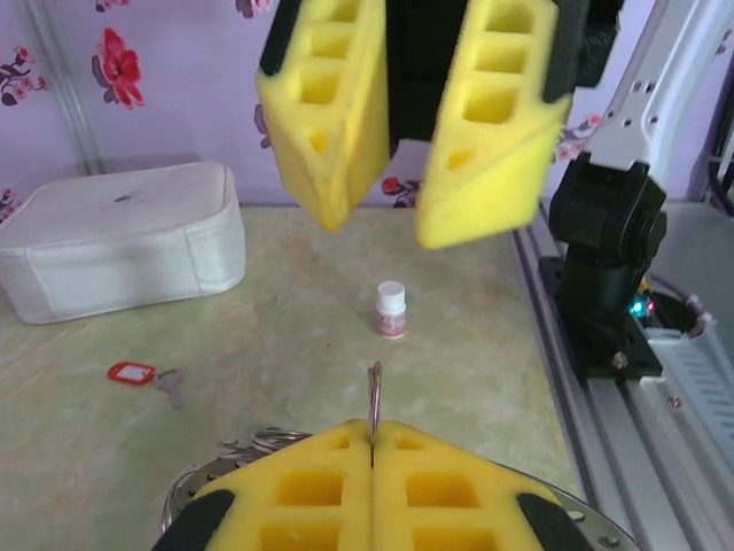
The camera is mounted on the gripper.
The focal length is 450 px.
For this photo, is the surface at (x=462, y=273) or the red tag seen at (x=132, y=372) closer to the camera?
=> the red tag seen at (x=132, y=372)
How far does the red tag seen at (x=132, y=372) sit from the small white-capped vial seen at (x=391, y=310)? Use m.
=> about 0.246 m
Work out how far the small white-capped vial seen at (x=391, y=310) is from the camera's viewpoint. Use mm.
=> about 422 mm
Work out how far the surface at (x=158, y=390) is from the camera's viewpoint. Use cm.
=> about 39.4 cm
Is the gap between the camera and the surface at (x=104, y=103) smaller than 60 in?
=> yes
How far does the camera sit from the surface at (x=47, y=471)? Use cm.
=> about 32.7 cm
